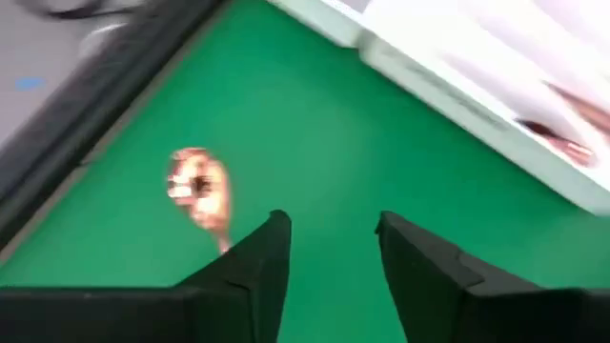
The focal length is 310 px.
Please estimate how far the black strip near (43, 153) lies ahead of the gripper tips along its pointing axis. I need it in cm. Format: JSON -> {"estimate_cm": 8.4}
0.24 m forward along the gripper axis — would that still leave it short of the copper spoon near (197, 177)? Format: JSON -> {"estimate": false}
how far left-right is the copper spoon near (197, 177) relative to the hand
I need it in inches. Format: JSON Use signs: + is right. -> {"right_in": -3.3}
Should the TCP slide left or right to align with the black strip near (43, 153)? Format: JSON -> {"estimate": "left"}
